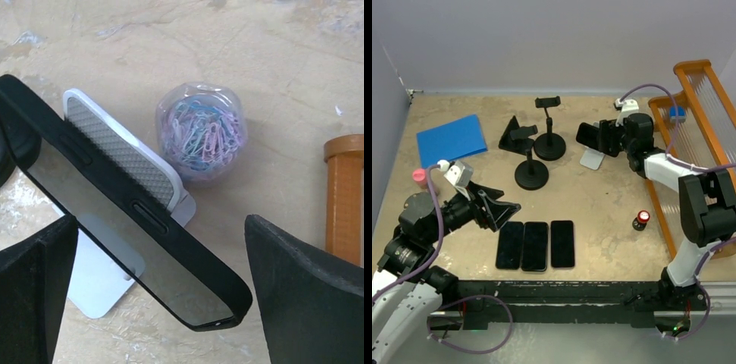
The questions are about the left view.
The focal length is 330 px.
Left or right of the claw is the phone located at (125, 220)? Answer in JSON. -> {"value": "left"}
